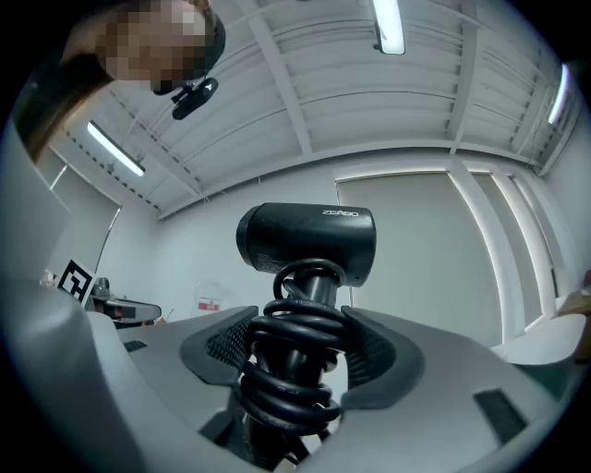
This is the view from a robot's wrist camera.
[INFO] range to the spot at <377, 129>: 1.48 metres
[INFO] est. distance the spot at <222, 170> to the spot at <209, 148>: 0.44 metres
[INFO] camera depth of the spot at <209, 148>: 1.74 metres
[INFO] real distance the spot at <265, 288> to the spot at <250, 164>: 1.88 metres
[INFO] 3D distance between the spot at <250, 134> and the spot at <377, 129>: 1.74 metres
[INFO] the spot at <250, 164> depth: 2.05 metres
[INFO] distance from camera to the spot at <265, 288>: 1.27 metres
